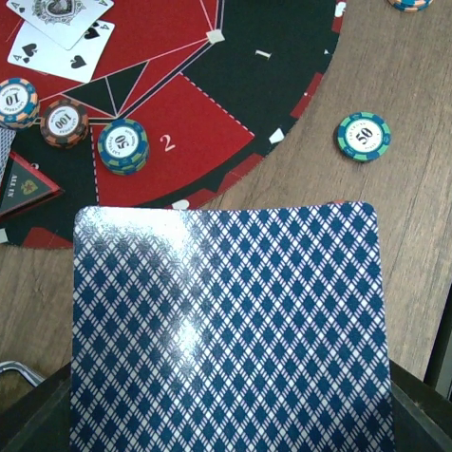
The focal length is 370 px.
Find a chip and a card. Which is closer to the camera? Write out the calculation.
Chip: pixel (363, 133), depth ~ 28.6 cm
Card: pixel (64, 19), depth ~ 33.4 cm
Comparison: 28.6 < 33.4
Closer: chip
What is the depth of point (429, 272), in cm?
26.8
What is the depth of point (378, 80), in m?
0.300
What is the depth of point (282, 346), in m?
0.070
